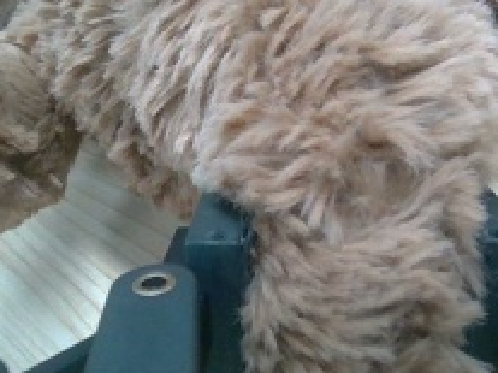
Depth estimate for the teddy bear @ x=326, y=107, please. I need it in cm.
7.7 centimetres
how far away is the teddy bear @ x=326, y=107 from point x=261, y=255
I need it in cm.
2.4 centimetres
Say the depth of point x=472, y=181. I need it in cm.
7.4 centimetres
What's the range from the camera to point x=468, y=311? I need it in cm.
7.1 centimetres
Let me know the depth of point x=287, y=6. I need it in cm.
8.5 centimetres
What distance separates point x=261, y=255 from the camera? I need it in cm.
7.6 centimetres
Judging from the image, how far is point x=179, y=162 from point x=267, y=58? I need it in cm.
2.4 centimetres
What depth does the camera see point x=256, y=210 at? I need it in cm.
7.7 centimetres
